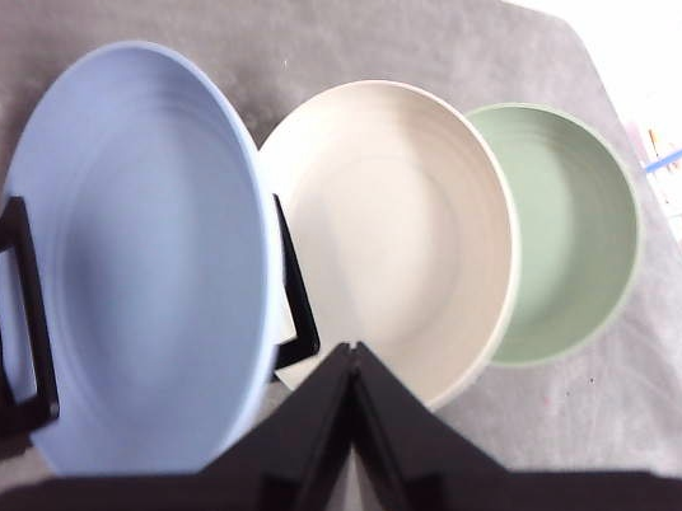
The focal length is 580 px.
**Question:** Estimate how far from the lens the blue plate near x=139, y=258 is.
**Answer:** It's 27.7 cm away.

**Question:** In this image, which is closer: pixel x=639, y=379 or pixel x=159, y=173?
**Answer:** Pixel x=159, y=173 is in front.

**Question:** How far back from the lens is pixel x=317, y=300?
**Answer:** Its depth is about 38.2 cm.

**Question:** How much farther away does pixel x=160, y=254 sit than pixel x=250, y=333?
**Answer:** About 4.9 cm further away.

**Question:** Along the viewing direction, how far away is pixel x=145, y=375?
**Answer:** 26.6 cm or so.

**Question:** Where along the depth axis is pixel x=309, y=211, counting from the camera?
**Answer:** Close to 39.1 cm.

